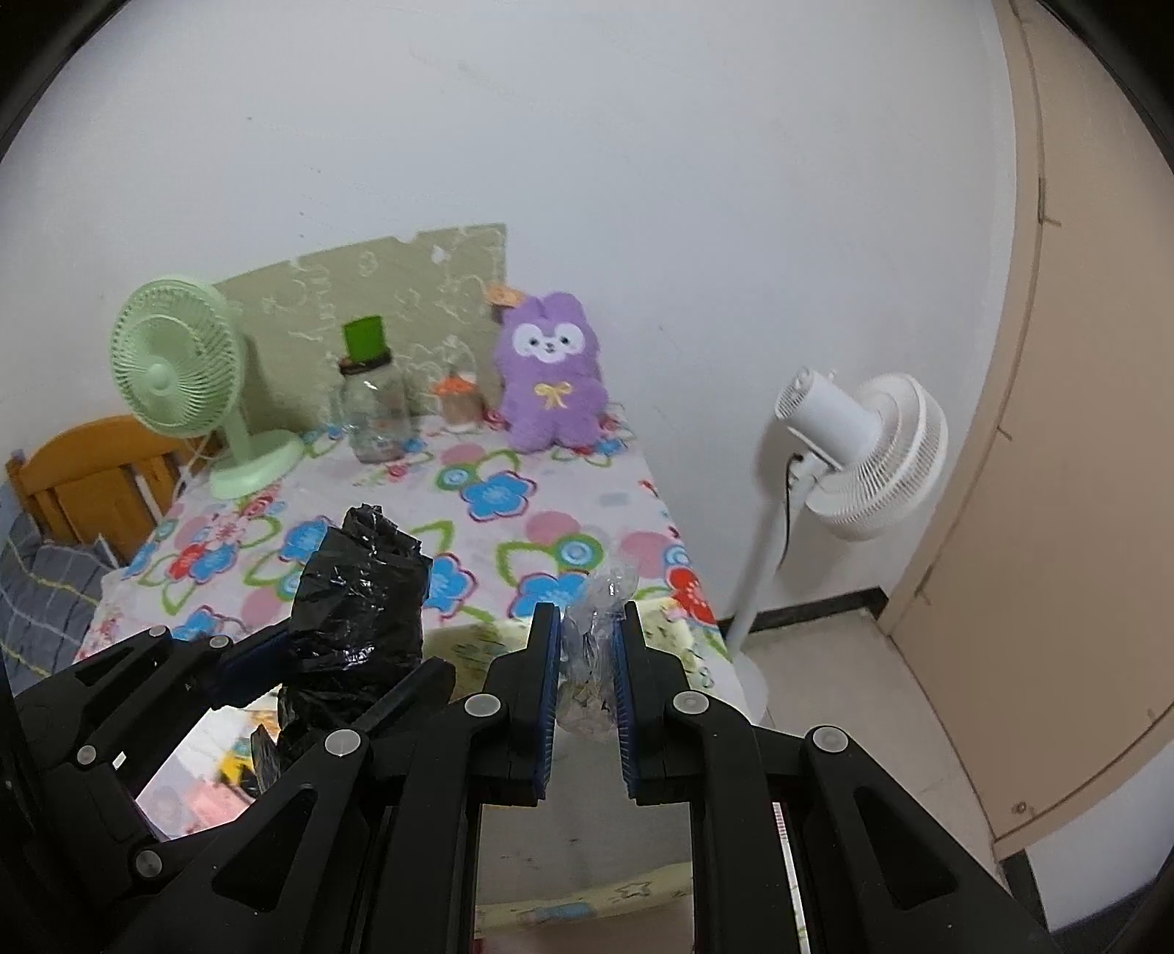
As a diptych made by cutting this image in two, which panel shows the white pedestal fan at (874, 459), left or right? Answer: right
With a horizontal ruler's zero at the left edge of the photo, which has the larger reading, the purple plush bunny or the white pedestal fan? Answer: the white pedestal fan
